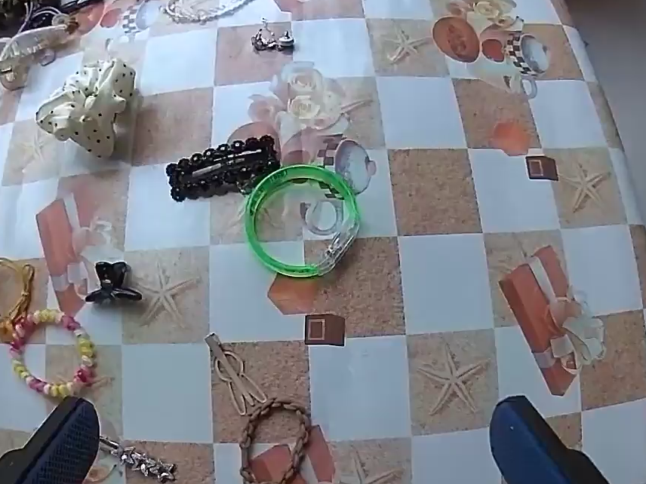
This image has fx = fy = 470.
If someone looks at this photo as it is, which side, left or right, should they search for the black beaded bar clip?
left
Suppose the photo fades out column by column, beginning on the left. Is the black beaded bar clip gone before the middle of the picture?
yes
